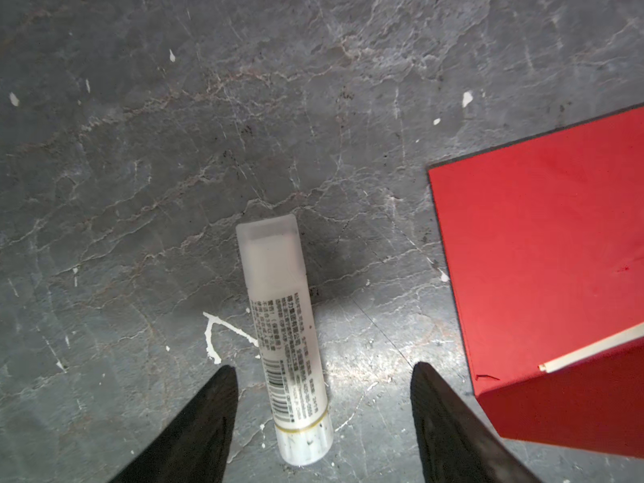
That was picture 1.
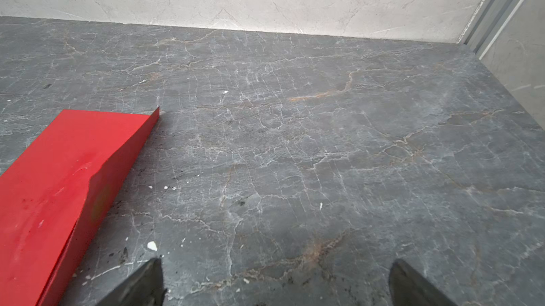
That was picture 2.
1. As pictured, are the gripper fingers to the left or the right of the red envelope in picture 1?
Left.
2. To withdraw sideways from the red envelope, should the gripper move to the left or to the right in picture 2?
Right.
